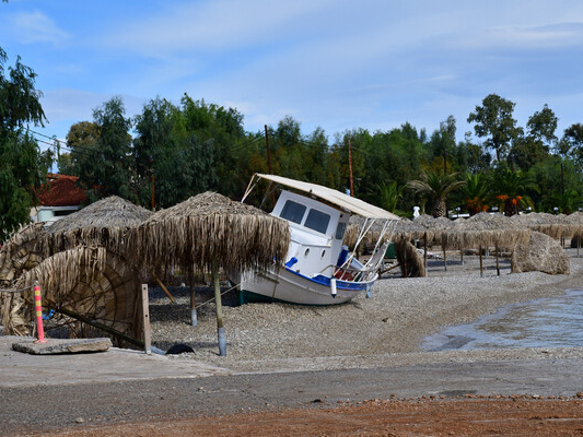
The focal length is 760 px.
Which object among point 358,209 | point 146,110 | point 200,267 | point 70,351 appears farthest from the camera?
point 146,110

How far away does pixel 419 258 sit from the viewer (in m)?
34.7

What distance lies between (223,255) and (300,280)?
577 centimetres

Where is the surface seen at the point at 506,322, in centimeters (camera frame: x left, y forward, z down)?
(-626, 2184, 303)

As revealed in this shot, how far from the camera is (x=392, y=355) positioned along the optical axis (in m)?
12.7

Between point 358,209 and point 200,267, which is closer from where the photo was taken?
point 200,267

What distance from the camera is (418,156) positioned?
220ft

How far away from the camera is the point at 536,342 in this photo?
1760 cm

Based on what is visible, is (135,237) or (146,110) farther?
(146,110)

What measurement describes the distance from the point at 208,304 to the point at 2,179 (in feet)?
44.4

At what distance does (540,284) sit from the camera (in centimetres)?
3250

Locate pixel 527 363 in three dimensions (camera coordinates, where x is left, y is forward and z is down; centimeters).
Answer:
(-333, 1060, 204)

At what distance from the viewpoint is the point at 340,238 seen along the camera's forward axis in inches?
898

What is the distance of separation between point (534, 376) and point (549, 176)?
69.2m

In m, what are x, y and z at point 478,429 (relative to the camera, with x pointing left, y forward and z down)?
(-1.58, 6.37, 1.79)

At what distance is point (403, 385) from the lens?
29.8ft

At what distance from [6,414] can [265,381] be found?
322 centimetres

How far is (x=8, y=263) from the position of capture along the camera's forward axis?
17.8 metres

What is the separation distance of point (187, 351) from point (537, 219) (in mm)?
38907

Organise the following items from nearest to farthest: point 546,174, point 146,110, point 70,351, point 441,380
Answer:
point 441,380
point 70,351
point 146,110
point 546,174

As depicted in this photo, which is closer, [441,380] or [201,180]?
[441,380]

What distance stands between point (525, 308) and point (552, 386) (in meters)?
17.5

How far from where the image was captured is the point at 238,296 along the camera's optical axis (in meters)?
20.4
